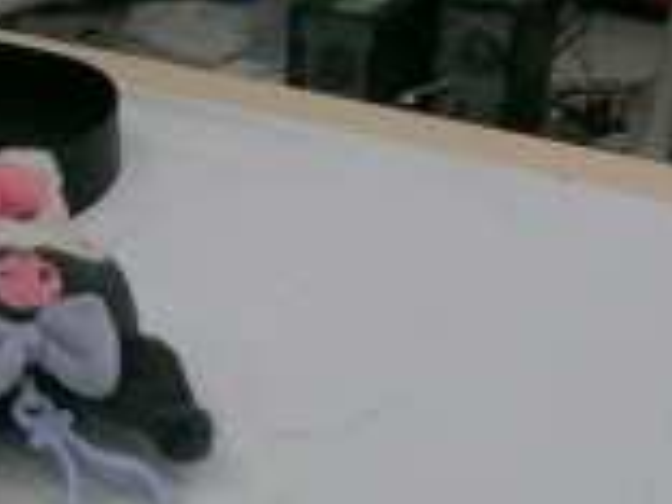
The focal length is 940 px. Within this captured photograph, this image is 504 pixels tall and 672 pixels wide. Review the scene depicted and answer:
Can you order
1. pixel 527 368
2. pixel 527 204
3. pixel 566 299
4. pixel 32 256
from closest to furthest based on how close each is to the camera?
pixel 32 256 < pixel 527 368 < pixel 566 299 < pixel 527 204

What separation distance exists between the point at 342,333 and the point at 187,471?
3.15 inches

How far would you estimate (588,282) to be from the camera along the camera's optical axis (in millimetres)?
342

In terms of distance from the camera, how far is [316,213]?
38.0 centimetres

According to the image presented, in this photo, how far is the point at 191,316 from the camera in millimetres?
312

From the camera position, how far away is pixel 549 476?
25.5 centimetres

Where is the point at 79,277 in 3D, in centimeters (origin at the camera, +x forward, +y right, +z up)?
(24.4, -6.8, -0.7)

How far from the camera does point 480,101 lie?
69.75 inches

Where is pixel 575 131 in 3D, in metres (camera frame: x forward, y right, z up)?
(2.030, 0.474, 0.239)

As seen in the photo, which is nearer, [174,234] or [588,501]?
[588,501]

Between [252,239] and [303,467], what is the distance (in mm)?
127

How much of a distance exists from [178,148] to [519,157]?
164 millimetres

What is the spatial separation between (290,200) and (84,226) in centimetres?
8.4

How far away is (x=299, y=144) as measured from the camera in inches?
17.20

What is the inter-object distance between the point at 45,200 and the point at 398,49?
4.784 ft

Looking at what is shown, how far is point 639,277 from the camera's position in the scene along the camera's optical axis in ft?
1.132

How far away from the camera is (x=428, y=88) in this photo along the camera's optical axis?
1.768m

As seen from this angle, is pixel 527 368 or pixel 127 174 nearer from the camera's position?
pixel 527 368

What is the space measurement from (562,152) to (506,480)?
0.260 meters

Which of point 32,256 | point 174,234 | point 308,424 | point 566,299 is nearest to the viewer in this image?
point 32,256

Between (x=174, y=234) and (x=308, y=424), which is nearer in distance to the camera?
(x=308, y=424)

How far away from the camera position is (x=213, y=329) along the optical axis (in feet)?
1.003

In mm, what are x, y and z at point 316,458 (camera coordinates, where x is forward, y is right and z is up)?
(255, -6, -57)
